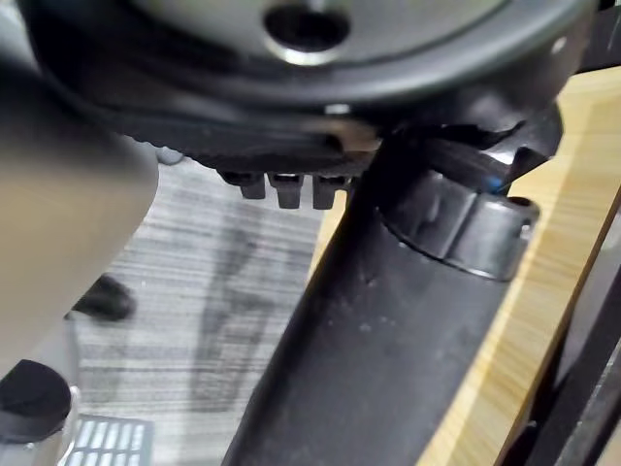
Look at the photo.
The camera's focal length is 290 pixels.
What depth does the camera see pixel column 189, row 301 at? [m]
0.937 m
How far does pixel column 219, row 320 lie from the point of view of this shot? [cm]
101.6 cm
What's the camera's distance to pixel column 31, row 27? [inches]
1.7 in
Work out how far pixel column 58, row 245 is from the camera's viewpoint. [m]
0.100 m
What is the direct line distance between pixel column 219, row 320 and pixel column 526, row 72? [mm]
1085 mm
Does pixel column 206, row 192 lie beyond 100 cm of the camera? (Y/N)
N
